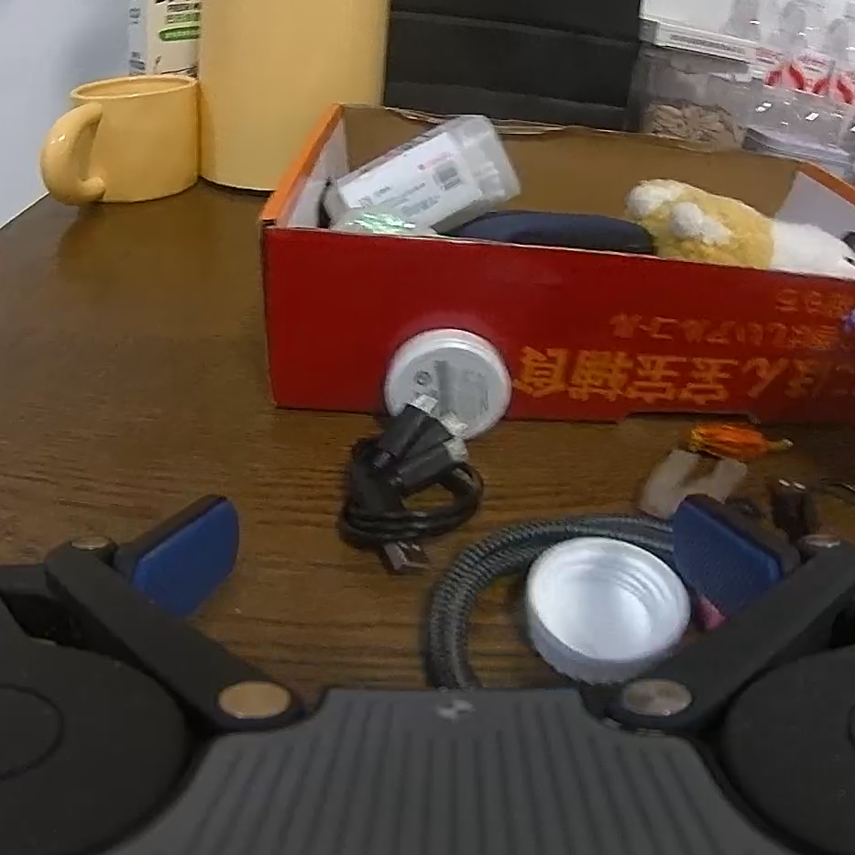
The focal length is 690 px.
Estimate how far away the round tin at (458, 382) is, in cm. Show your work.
Actual span ≈ 4.2 cm
Edges: (391, 359), (510, 400)
Apparent span = √((510 - 391)² + (400 - 359)²) = 126 px
Depth = focal length × actual span / apparent span = 690 × 4.2 / 126 = 23.0 cm
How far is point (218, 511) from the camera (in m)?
0.127
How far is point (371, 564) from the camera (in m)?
0.185
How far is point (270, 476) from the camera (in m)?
0.212
